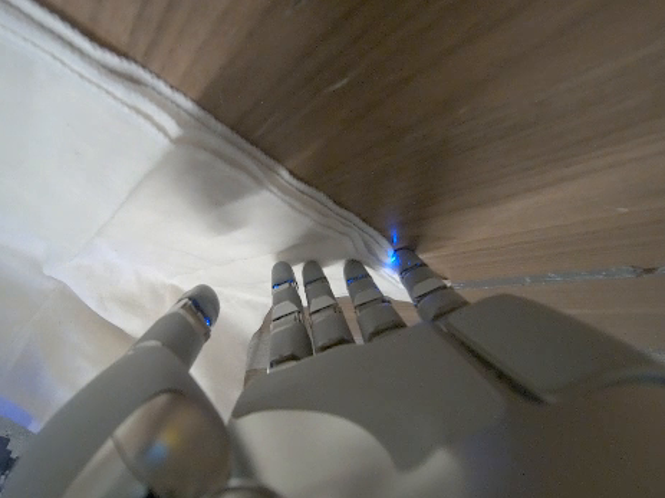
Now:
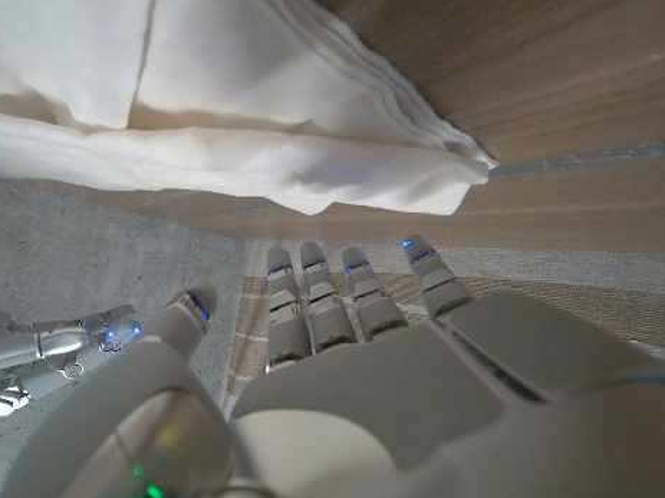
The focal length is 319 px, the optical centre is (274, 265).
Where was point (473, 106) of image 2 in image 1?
[461, 237]
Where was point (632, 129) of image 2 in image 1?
[604, 258]
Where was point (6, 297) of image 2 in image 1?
out of view
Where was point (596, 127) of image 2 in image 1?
[572, 255]
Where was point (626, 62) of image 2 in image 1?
[597, 212]
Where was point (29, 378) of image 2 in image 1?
out of view
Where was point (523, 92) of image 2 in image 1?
[507, 228]
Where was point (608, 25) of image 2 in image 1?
[581, 187]
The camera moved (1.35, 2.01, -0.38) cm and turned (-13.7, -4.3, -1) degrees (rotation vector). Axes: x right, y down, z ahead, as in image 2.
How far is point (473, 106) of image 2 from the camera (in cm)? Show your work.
In image 1: (461, 237)
Lens distortion: small, but non-square pixels can throw off triangulation
Estimated depth ≈ 15.0 cm
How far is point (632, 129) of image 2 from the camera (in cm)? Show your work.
In image 1: (604, 258)
Lens distortion: small, but non-square pixels can throw off triangulation
Estimated depth ≈ 14.6 cm
